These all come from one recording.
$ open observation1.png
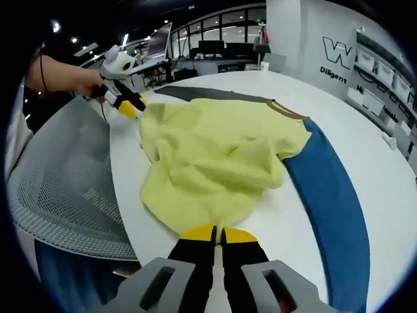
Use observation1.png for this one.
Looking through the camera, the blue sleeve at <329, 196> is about 148 millimeters away.
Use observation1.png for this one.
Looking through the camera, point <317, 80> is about 1632 millimeters away.
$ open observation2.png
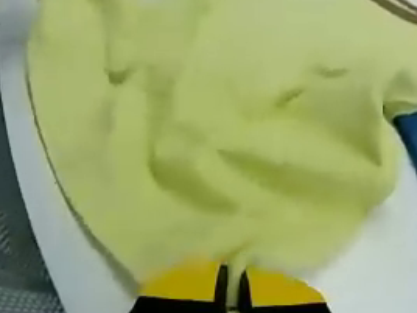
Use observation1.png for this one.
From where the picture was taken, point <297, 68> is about 1680 millimeters away.
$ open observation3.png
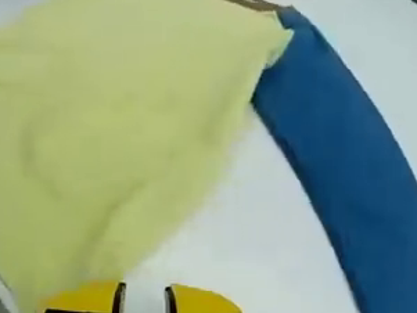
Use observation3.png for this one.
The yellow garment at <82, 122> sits 199 millimeters from the camera.
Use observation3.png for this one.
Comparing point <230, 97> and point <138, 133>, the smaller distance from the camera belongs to point <138, 133>.
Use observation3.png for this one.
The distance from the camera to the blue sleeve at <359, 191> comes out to 195 millimeters.
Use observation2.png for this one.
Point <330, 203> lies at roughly 160 millimeters from the camera.
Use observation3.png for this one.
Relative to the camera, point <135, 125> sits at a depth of 203 millimeters.
